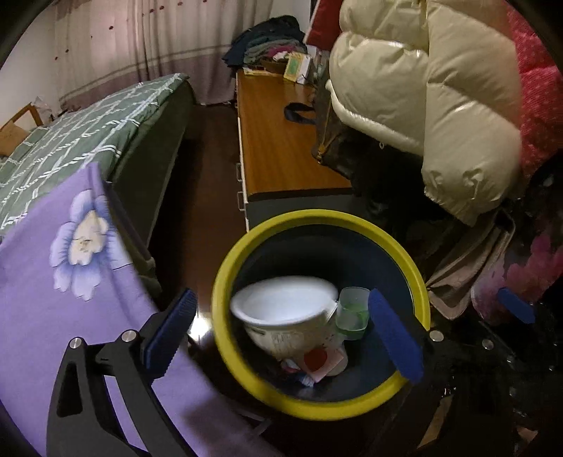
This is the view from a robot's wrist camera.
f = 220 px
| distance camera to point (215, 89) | 209.1 centimeters |
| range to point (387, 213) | 32.4 centimeters |
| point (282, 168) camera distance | 53.2 centimeters |
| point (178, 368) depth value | 10.9 centimeters |
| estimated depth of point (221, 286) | 19.9 centimeters |
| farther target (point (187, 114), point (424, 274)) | Point (187, 114) |
